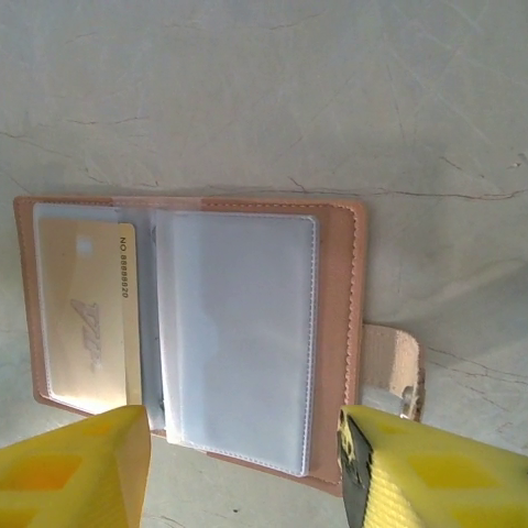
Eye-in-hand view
Operator: Was the camera aimed too far left to have the gold card located at (88, 272) centred?
A. yes
B. no
Robot: B.
Operator: If the camera pans right, does the gold card located at (88, 272) leave the frame later or earlier than whatever is at the centre right now?
A. earlier
B. later
Robot: A.
